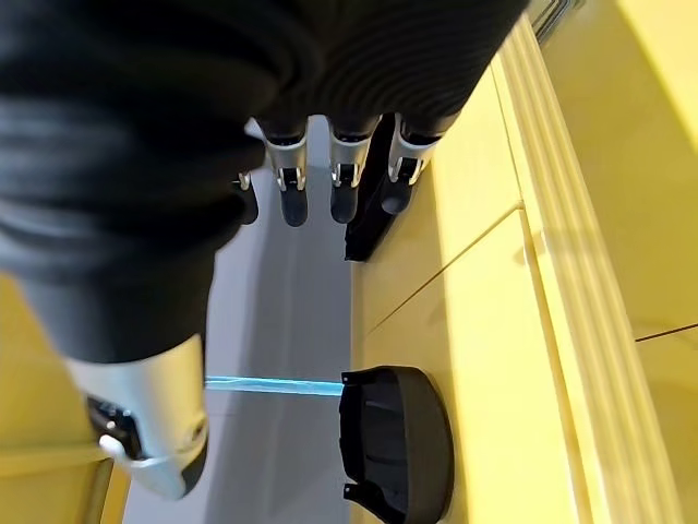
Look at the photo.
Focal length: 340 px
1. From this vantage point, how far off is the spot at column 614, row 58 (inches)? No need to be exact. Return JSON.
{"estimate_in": 19}
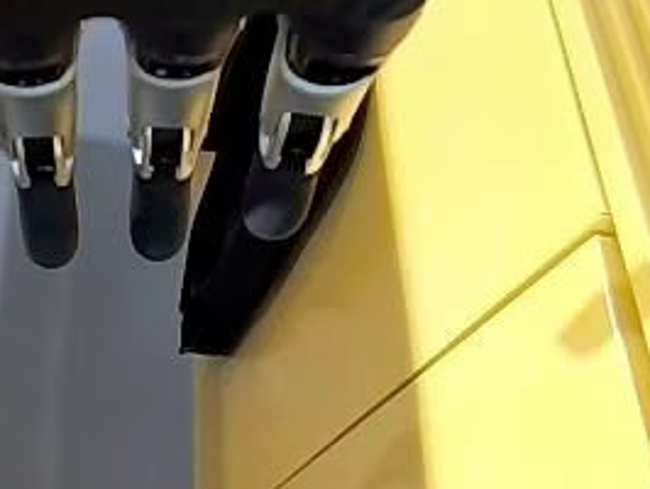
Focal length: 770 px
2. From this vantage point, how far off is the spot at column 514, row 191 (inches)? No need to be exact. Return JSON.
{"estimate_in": 11}
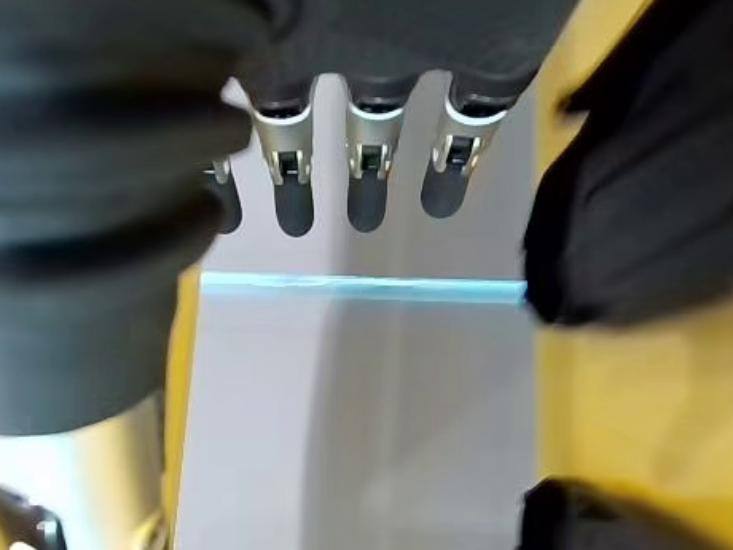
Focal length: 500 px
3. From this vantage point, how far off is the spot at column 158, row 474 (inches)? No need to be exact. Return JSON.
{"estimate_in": 3}
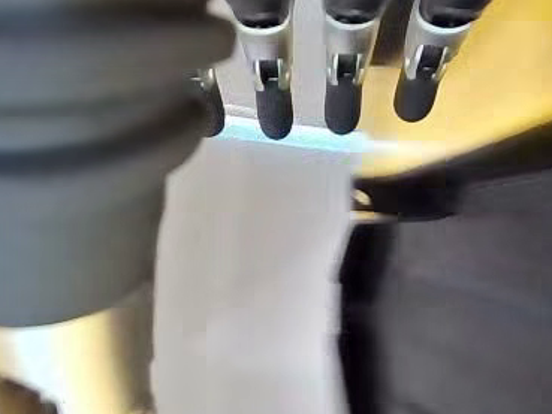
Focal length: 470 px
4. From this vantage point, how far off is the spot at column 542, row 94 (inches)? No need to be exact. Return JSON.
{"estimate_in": 8}
